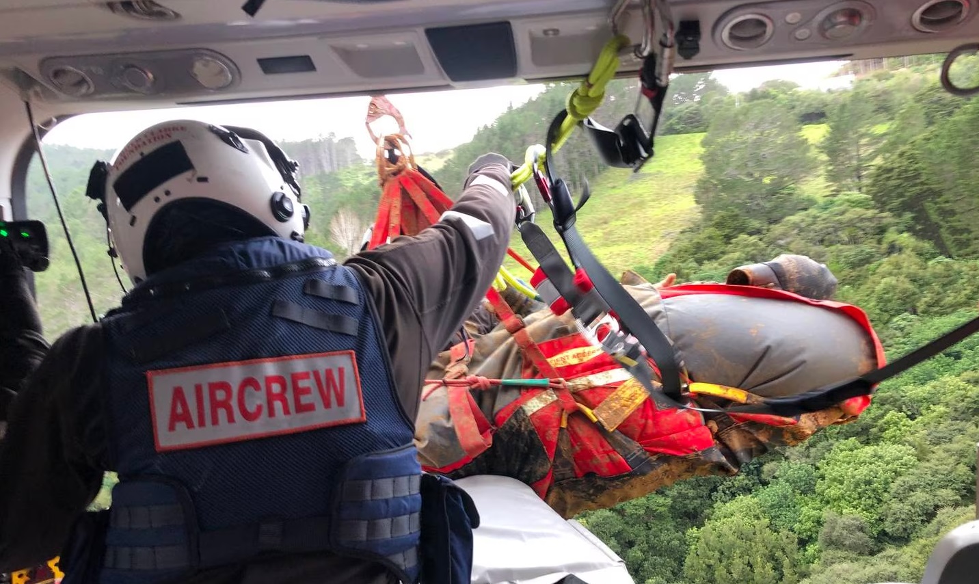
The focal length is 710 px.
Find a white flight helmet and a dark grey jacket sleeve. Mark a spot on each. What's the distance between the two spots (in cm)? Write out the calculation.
White flight helmet: pixel (196, 178), depth ≈ 95.4 cm
Dark grey jacket sleeve: pixel (437, 276), depth ≈ 104.3 cm
Gap across the image ≈ 34.3 cm
Depth gap = 104.3 - 95.4 = 8.9 cm
Straight-line distance = √(gap across the image² + depth gap²) = √(34.3² + 8.9²) = 35.4 cm
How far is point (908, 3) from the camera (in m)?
1.025
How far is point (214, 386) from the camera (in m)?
0.858
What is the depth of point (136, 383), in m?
0.853
